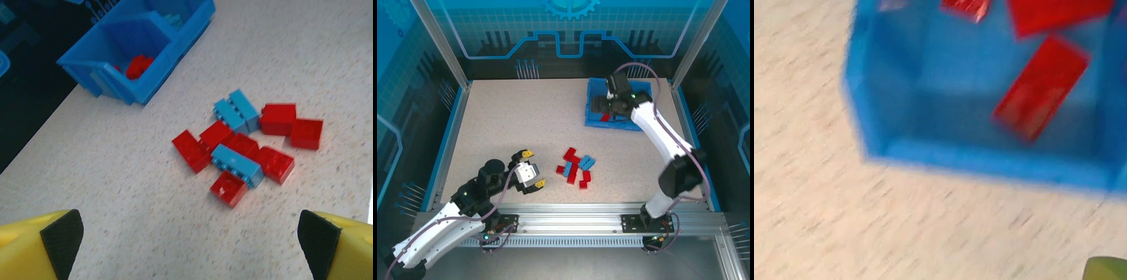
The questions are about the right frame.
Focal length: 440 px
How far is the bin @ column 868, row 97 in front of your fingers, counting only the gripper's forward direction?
The along-axis distance from the fingertips to the bin @ column 868, row 97 works out to 0.138 m.

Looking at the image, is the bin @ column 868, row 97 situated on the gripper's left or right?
Measured against the claw, the bin @ column 868, row 97 lies left.

